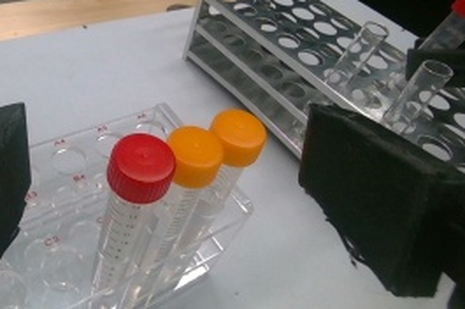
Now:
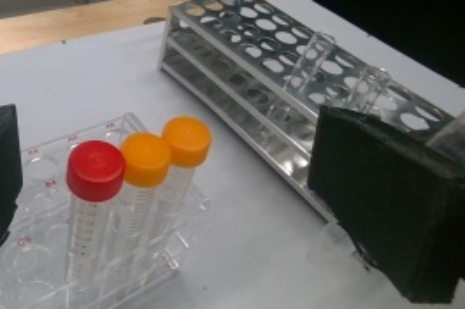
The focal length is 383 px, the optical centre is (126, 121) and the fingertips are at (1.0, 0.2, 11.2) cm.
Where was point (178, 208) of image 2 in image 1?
[218, 209]
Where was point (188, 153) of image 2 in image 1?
[242, 151]
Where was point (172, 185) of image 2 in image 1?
[218, 185]
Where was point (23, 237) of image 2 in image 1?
[51, 237]
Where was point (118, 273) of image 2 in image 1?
[147, 276]
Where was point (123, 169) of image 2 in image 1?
[174, 167]
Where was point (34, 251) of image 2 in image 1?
[62, 252]
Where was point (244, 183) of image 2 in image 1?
[277, 182]
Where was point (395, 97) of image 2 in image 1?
[447, 96]
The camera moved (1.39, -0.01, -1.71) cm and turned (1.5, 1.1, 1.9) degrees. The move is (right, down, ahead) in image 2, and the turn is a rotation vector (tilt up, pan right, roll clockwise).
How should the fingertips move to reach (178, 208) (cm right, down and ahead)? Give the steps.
In image 1: (218, 209)
Lens distortion: small
With the camera's turn undone = (218, 209) rotated by (-1.5, -1.1, -1.9) degrees = (214, 216)
Disparity in x = 214 - 178 = 36 px
Pixels from centre = 214 - 126 = 88 px
Depth = (focal length * move right - pixels from centre * move ahead) / disparity = (383 * 1.39 - 88 * (-1.71)) / 36 = (532.37 - (-150.48)) / 36 = 682.85 / 36 = 19.0 cm
Right of the camera = (x - centre x) * depth / focal length = (178 - 126) * 19.0 / 383 = 2.6 cm
Down from the camera = (y - centre y) * depth / focal length = (208 - 121) * 19.0 / 383 = 4.3 cm
From the fingertips = (right, down, depth) - fingertips = (2.6, 4.3, 19.0) - (1.0, 0.2, 11.2) = (1.6, 4.1, 7.8) cm
Between the fingers? no
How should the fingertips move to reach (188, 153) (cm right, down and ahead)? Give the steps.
In image 1: (242, 151)
Lens distortion: small
With the camera's turn undone = (242, 151) rotated by (-1.5, -1.1, -1.9) degrees = (235, 157)
Disparity in x = 235 - 188 = 47 px
Pixels from centre = 235 - 126 = 109 px
Depth = (focal length * move right - pixels from centre * move ahead) / disparity = (383 * 1.39 - 109 * (-1.71)) / 47 = (532.37 - (-186.39)) / 47 = 718.76 / 47 = 15.3 cm
Right of the camera = (x - centre x) * depth / focal length = (188 - 126) * 15.3 / 383 = 2.5 cm
Down from the camera = (y - centre y) * depth / focal length = (153 - 121) * 15.3 / 383 = 1.3 cm
From the fingertips = (right, down, depth) - fingertips = (2.5, 1.3, 15.3) - (1.0, 0.2, 11.2) = (1.5, 1.1, 4.1) cm
Between the fingers? no
